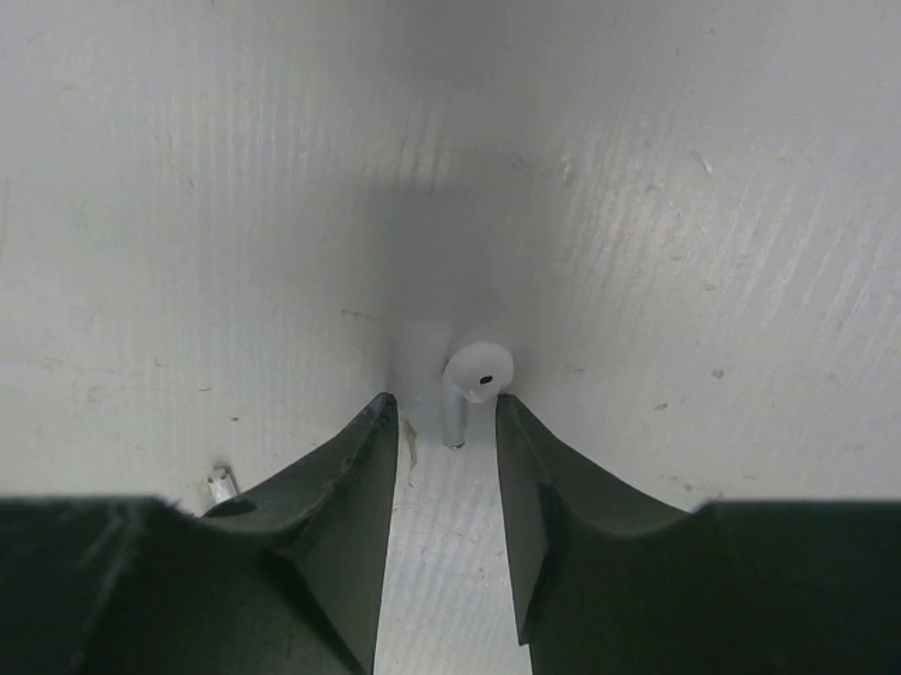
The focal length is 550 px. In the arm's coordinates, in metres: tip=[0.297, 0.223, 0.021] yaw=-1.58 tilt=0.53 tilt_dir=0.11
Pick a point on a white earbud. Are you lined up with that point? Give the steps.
White earbud: pixel (480, 369)
Going straight down, the gripper lands at: (448, 400)
Offset right in the picture ≈ 0.009 m
Offset up in the picture ≈ 0.010 m
Picture right, in the arm's axes = (cos(yaw), sin(yaw)) = (cos(-1.58), sin(-1.58)) = (-0.009, -1.000)
Picture up, in the arm's axes = (-sin(yaw), cos(yaw)) = (1.000, -0.009)
Move = offset right * picture right + offset up * picture up = 0.009 * (-0.009, -1.000) + 0.010 * (1.000, -0.009) = (0.010, -0.009) m
Goal = tip + move = (0.297, 0.223) + (0.010, -0.009) = (0.307, 0.214) m
Distance to move = sqrt(0.010^2 + (-0.009)^2) = 0.013 m
Lined up (within 0.02 m)? 0.013 < 0.02, so yes
